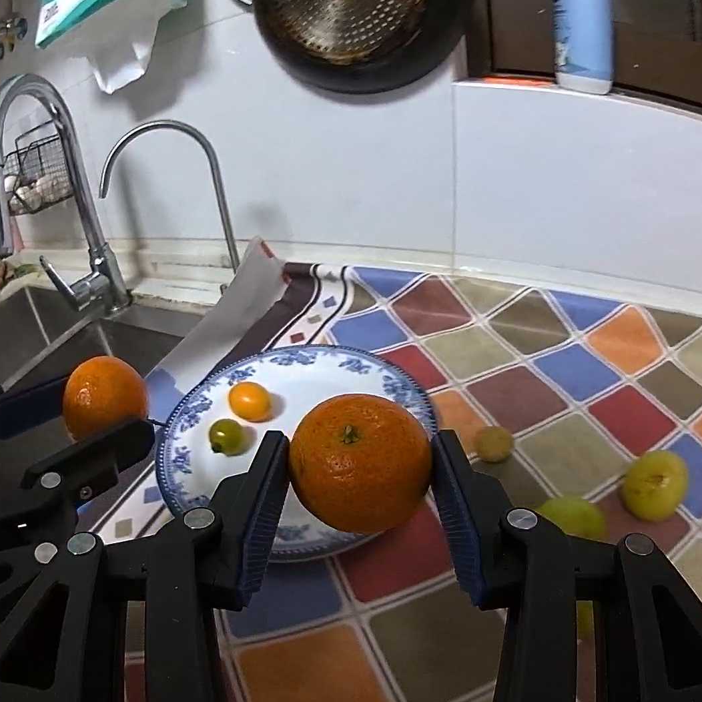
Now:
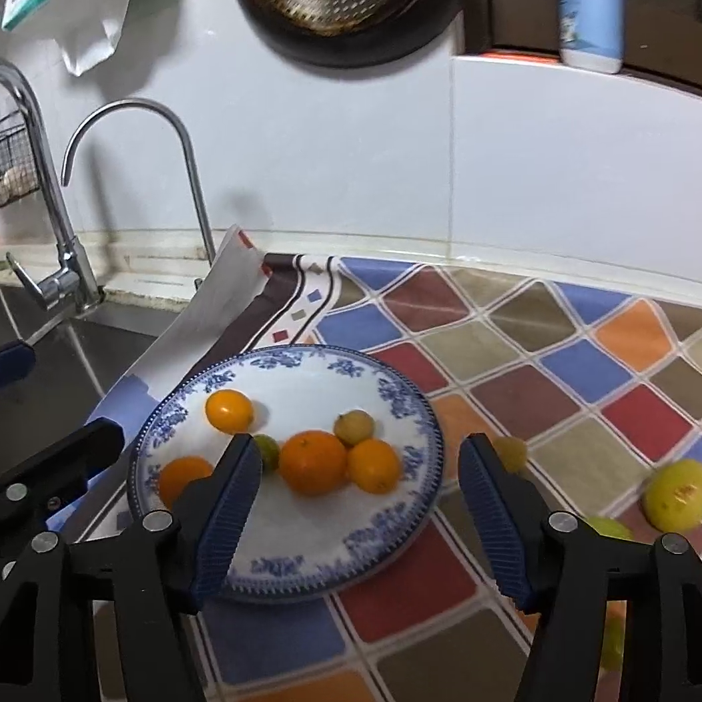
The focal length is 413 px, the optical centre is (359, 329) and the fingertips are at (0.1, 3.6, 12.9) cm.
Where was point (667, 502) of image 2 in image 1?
[640, 488]
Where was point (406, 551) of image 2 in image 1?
[401, 523]
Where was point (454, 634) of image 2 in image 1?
[440, 597]
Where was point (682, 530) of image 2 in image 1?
[655, 520]
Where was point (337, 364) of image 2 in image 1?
[347, 363]
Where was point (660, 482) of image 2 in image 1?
[635, 471]
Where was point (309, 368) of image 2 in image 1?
[322, 366]
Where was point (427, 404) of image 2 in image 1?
[426, 398]
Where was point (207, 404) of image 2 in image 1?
[230, 395]
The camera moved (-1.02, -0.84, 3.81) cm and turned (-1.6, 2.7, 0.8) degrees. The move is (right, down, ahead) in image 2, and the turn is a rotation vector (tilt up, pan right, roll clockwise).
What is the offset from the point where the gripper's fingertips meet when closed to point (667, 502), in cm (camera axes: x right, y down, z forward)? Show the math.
Same point in image 1: (640, 488)
Lens distortion: too large to triangulate
Estimated depth ≈ 17.6 cm
Right of the camera ≈ 18.1 cm
Down from the camera ≈ 10.2 cm
Offset = (right, down, depth) − fingertips = (18.1, 10.2, 17.6) − (0.1, 3.6, 12.9) = (18.0, 6.6, 4.7) cm
Between the fingers? no
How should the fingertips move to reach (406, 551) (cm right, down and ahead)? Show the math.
Same point in image 1: (401, 523)
Lens distortion: too large to triangulate
Estimated depth ≈ 21.0 cm
Right of the camera ≈ 2.7 cm
Down from the camera ≈ 12.7 cm
Offset = (right, down, depth) − fingertips = (2.7, 12.7, 21.0) − (0.1, 3.6, 12.9) = (2.6, 9.1, 8.1) cm
Between the fingers? no
